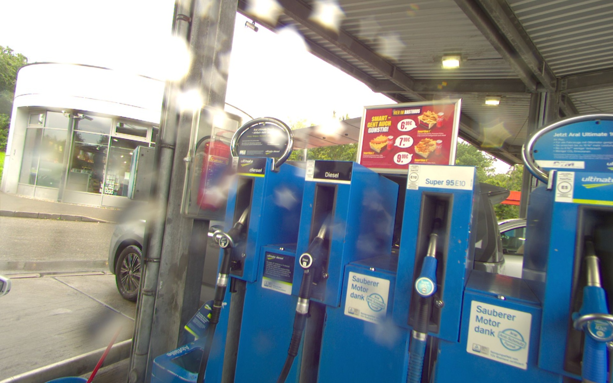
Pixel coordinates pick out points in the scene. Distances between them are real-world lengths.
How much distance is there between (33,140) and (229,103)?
17.1 m

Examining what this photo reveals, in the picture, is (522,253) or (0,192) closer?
(522,253)

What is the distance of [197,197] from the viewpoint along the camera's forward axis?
5.73ft

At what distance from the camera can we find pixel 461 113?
120 cm

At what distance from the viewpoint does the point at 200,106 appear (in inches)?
70.4

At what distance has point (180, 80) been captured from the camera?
6.61 feet

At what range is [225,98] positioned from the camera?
1913mm

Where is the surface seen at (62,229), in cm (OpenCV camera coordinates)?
(-621, 71, 797)

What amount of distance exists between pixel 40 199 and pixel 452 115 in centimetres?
1662

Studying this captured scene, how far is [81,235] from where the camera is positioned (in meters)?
7.63

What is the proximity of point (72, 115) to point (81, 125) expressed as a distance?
11.4ft

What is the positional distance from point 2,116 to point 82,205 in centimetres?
3023

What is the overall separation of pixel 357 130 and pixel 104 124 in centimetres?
1710

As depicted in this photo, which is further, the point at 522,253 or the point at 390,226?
the point at 390,226

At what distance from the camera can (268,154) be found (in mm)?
1307

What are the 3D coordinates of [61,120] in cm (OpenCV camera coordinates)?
(-1185, -369, 1512)

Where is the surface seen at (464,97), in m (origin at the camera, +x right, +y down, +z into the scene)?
(0.59, -0.38, 1.19)

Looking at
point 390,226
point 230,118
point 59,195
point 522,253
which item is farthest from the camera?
point 59,195

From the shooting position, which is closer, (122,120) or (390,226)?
(390,226)

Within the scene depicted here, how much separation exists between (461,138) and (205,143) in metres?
1.40

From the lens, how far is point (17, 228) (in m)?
7.36

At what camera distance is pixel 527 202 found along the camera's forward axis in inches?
53.4

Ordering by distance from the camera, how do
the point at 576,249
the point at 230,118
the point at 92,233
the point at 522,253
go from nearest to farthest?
the point at 576,249 < the point at 522,253 < the point at 230,118 < the point at 92,233
